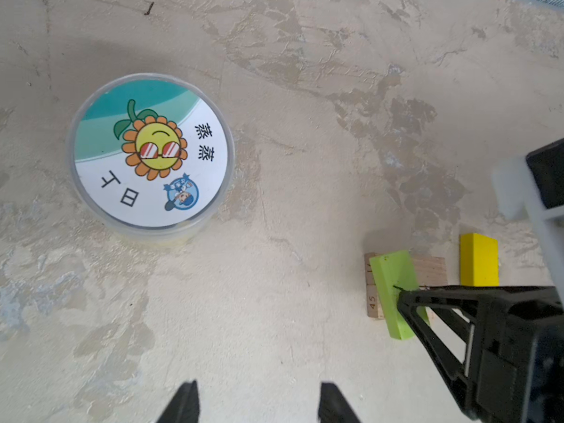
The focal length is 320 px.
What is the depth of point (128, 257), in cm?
22.6
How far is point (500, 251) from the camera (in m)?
0.329
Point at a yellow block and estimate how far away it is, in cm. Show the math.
Position in the image: (479, 274)
Opposite edges: (460, 259), (497, 259)
Span in pixels = 497 − 460 = 37 px
True span ≈ 3.6 cm
Distance from the camera = focal length × true span / span in pixels = 320 × 3.6 / 37 = 31.1 cm
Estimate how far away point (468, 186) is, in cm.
33.8
